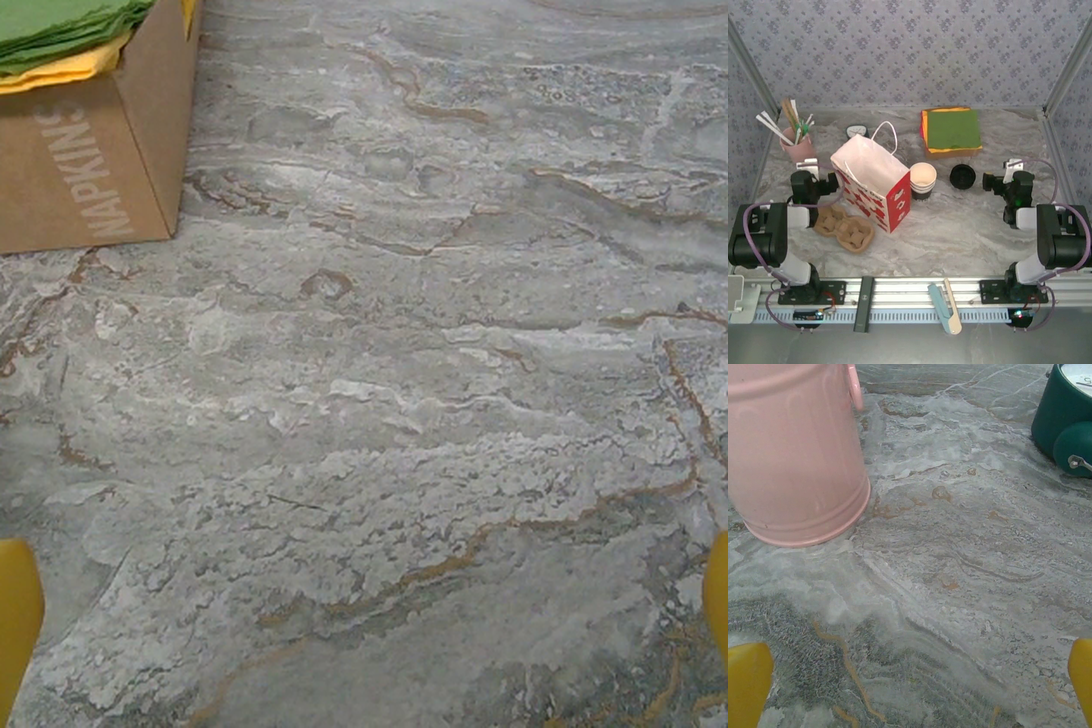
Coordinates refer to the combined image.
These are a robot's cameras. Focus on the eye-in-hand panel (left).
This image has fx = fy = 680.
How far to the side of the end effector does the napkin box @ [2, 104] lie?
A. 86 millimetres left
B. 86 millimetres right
A. 86 millimetres left
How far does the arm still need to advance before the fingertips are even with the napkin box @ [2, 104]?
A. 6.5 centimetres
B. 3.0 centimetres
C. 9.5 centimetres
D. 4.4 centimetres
C. 9.5 centimetres
